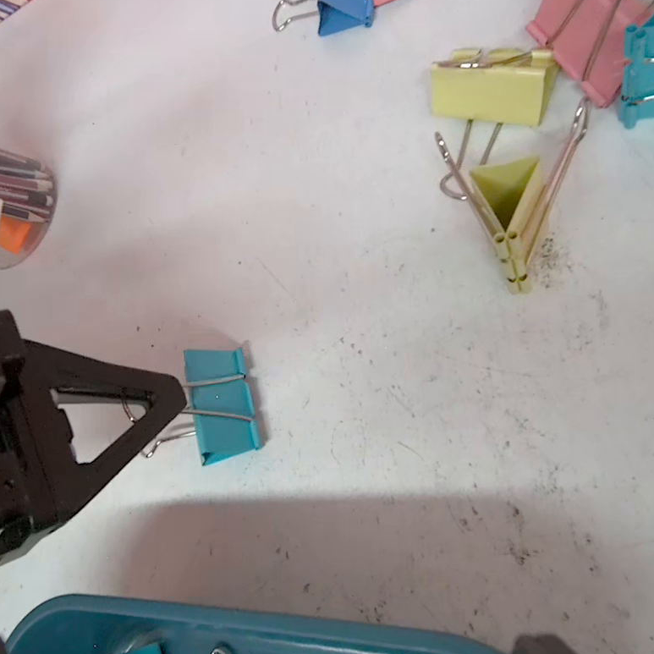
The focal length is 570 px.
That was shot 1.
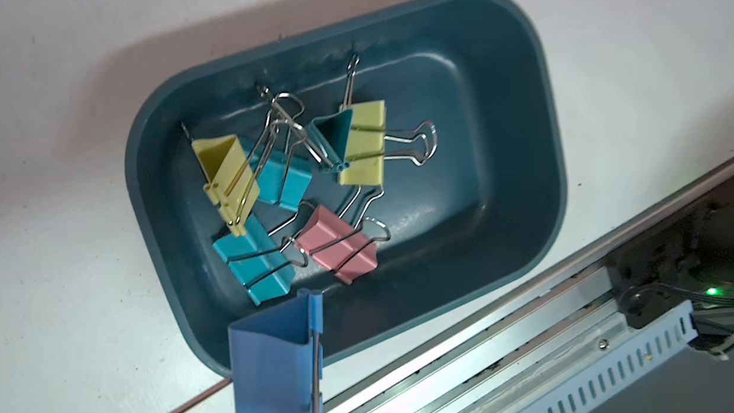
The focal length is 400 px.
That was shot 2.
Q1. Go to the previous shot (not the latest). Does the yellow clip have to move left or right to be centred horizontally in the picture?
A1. left

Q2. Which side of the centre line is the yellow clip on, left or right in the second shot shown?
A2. left

